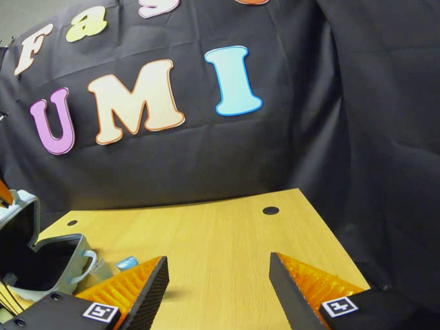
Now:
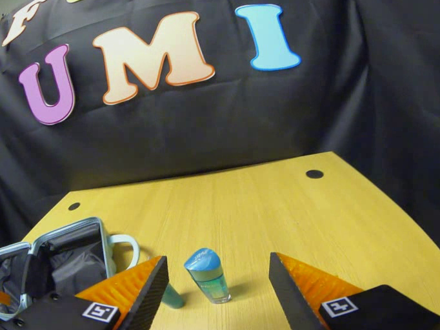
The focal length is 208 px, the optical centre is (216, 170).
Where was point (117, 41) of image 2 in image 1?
[106, 88]
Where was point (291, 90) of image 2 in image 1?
[254, 133]
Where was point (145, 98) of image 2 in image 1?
[129, 140]
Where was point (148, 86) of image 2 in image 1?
[130, 130]
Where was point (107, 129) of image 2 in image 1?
[100, 163]
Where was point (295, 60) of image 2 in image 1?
[257, 103]
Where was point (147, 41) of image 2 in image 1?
[130, 89]
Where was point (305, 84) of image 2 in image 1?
[268, 126]
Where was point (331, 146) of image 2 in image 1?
[299, 184]
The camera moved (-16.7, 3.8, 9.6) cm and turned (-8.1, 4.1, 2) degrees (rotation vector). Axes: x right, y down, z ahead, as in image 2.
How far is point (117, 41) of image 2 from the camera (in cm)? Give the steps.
Match in image 1: (106, 88)
Lens distortion: too large to triangulate
Depth by eye ≈ 50.0 cm
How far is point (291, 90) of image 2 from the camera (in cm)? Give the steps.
Match in image 1: (254, 133)
Lens distortion: too large to triangulate
Depth by eye ≈ 60.2 cm
